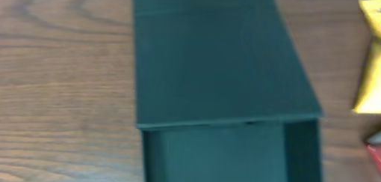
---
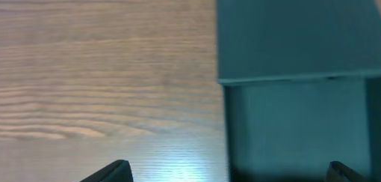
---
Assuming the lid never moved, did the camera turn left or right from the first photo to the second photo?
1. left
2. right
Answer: 1
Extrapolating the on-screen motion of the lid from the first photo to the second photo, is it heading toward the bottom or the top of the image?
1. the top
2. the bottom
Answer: 1
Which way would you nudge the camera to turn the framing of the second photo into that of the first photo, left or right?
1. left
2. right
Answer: 2
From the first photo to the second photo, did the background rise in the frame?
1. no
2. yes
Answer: 2
